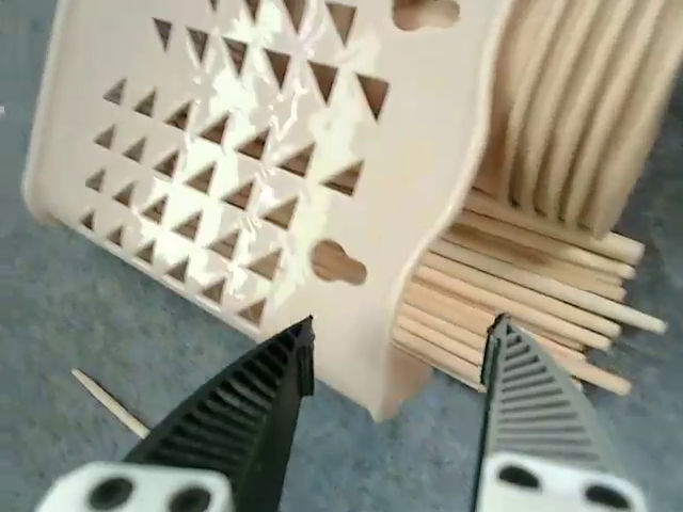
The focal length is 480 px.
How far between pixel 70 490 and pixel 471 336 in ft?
0.466

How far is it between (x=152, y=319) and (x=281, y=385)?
186 millimetres

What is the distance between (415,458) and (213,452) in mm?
142

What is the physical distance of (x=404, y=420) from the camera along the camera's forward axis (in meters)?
0.205

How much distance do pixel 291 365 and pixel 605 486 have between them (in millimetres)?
65

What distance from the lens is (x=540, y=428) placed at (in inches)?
3.28

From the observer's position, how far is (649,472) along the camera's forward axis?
0.558 ft

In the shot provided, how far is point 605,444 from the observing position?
7.9cm

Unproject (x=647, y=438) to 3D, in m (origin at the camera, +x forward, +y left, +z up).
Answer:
(0.171, -0.111, -0.067)

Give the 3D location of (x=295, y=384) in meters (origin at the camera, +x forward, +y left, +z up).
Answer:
(0.113, 0.009, -0.031)

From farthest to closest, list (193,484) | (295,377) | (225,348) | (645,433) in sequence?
(225,348) > (645,433) > (295,377) > (193,484)

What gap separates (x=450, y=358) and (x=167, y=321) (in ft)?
0.511

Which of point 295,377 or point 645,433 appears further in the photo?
point 645,433

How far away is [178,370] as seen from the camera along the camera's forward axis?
261mm

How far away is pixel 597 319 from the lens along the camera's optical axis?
16.4cm

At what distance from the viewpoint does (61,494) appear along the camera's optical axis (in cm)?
7.0

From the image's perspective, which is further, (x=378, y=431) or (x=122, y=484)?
(x=378, y=431)

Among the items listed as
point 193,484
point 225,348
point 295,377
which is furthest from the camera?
point 225,348

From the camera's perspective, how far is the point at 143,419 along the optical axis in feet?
0.893

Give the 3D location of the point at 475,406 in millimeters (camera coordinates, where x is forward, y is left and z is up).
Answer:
(193, -57, -62)

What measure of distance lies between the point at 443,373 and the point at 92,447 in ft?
0.720

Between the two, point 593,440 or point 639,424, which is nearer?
point 593,440

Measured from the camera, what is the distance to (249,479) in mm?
80
